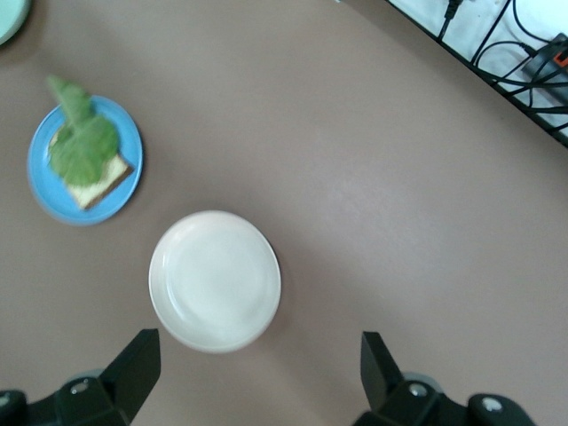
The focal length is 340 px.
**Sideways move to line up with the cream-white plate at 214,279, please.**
Centering the tool tip on the cream-white plate at 214,279 calls for a sideways translation of 9.2 centimetres to the left.

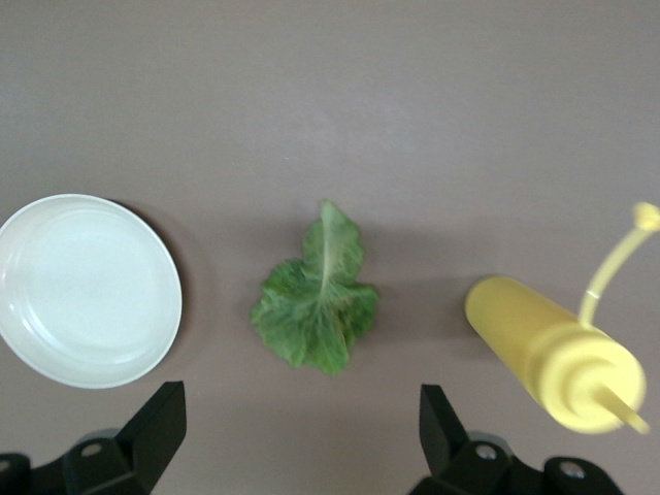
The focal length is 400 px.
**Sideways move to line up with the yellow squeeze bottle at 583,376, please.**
Centering the tool tip on the yellow squeeze bottle at 583,376 calls for a sideways translation of 16.0 centimetres to the right.

